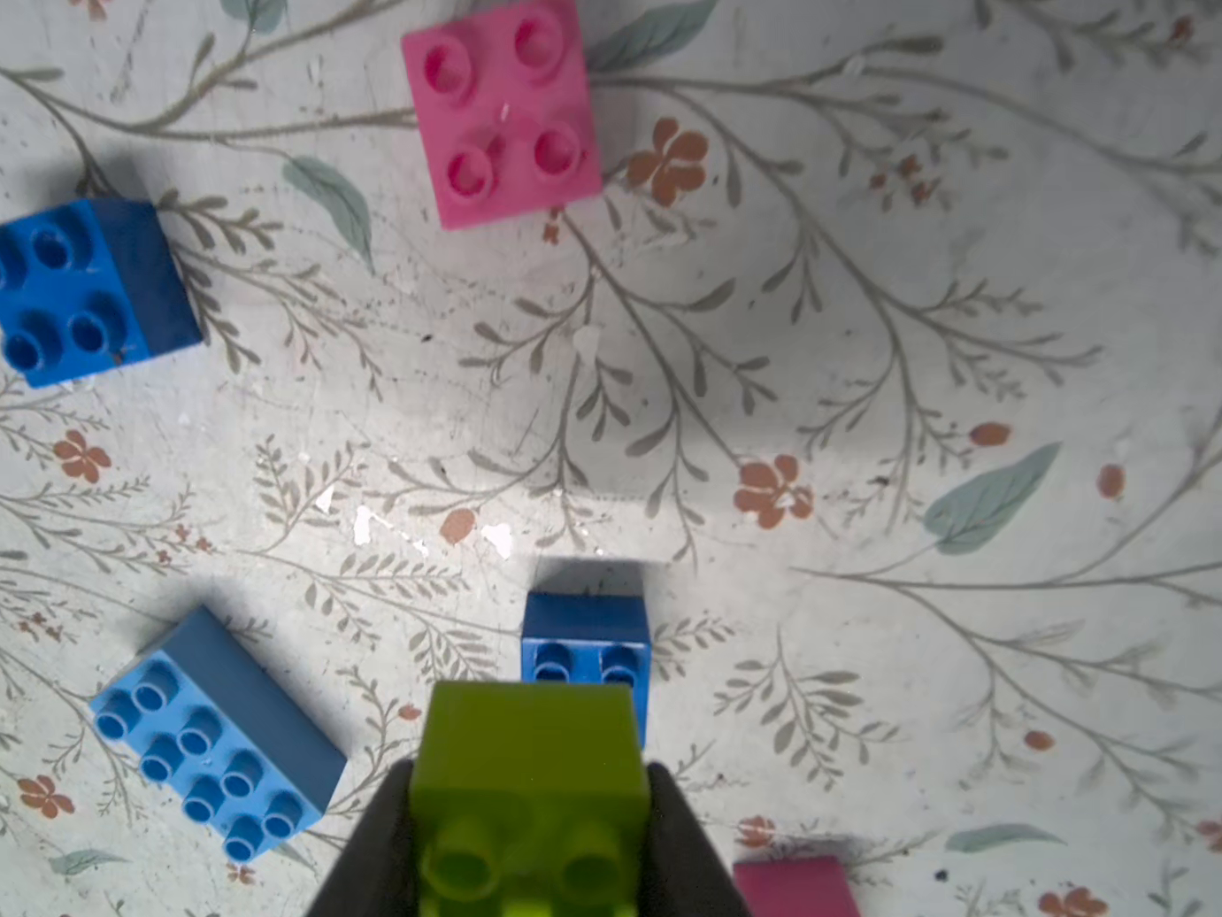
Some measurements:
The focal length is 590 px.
Q1. After the wrist spins the camera 360 degrees about its viewing axis, where does the blue brick at (228, 742) appear, right or left?
A: left
B: right
A1. A

Q2. By the rule that equal-sized things look smaller with distance, which of two equal-sized objects at these positions would seem smallest, the pink end brick at (494, 66) or the blue brick at (228, 742)?
A: the pink end brick
B: the blue brick
A2. B

Q3. If a sheet slid horizontally across the camera's lens and covered the pink end brick at (494, 66) before the blue brick at (228, 742), which side did it come in from, left or right?
A: right
B: left
A3. A

Q4. If the pink end brick at (494, 66) and the blue brick at (228, 742) swapped places, would the pink end brick at (494, 66) look bigger to the camera afterward?
A: no
B: yes
A4. A

